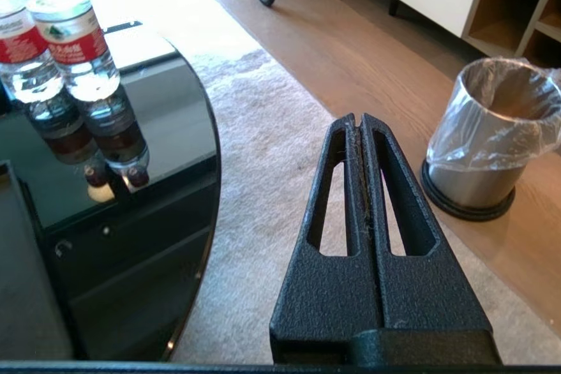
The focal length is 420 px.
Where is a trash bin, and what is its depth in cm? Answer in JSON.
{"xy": [464, 159], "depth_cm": 78.5}
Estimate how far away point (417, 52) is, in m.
1.415
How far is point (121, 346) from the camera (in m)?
0.328
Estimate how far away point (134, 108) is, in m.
0.519
